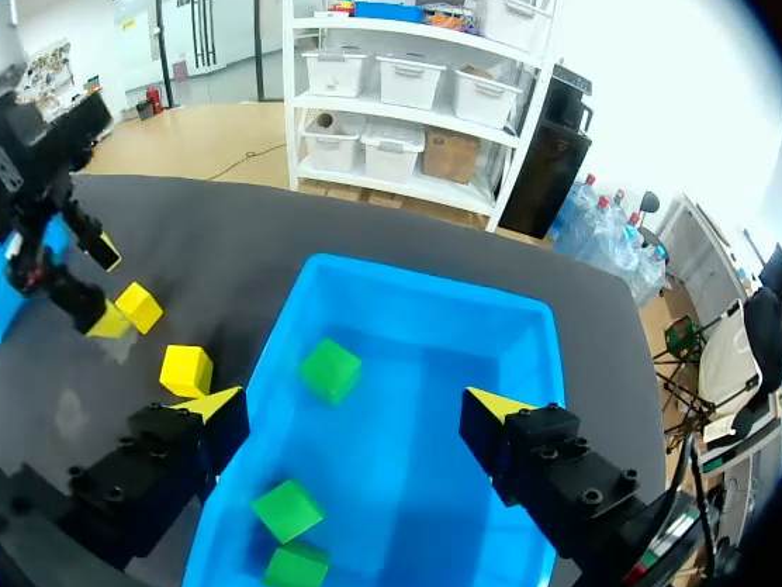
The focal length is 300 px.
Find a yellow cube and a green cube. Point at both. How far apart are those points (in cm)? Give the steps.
Yellow cube: pixel (138, 306), depth ≈ 20.2 cm
Green cube: pixel (329, 369), depth ≈ 18.2 cm
Gap across the image ≈ 17.7 cm
Depth gap = 20.2 - 18.2 = 2.0 cm
Straight-line distance = sqrt(gap across the image^2 + depth gap^2) = sqrt(17.7^2 + 2.0^2) = 17.8 cm
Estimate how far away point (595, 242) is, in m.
1.013
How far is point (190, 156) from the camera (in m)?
1.818
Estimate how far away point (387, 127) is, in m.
1.330
